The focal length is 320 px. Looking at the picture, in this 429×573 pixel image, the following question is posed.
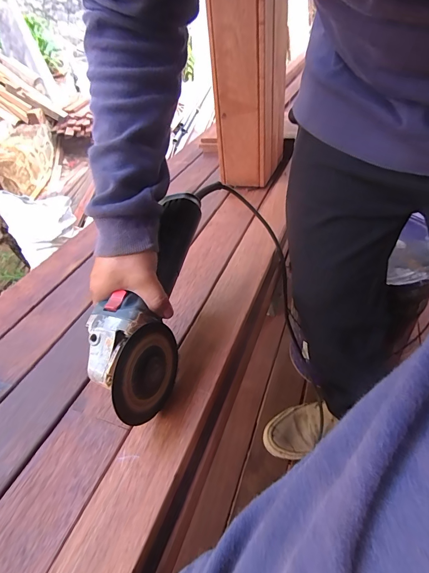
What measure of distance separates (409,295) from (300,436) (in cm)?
37.6

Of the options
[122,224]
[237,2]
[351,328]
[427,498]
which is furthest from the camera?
[237,2]

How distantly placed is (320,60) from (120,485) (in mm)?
502

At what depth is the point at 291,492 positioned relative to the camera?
14.0 cm

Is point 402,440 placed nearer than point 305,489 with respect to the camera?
Yes

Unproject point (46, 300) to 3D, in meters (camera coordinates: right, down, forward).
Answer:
(-0.291, 0.025, 0.560)

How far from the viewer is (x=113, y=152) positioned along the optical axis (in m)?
0.336

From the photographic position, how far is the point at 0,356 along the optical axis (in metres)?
0.474

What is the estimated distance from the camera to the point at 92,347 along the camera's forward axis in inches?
13.17

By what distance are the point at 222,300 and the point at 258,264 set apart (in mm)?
99

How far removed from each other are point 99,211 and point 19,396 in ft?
0.887

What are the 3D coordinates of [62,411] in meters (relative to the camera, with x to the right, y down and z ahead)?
(-0.186, 0.153, 0.395)

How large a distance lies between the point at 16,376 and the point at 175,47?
455mm

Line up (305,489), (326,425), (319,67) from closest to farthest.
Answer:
(305,489), (319,67), (326,425)

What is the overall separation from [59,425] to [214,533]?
17.67 inches

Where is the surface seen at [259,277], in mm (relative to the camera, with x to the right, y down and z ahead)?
(70, -14, 505)

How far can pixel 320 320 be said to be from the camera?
1.487ft

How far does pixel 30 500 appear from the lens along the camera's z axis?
0.322 metres

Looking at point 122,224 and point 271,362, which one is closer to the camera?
point 122,224

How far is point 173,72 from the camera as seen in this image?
0.352 meters

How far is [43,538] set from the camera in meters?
0.297

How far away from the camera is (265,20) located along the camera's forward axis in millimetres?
589

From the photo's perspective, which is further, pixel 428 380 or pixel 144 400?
pixel 144 400
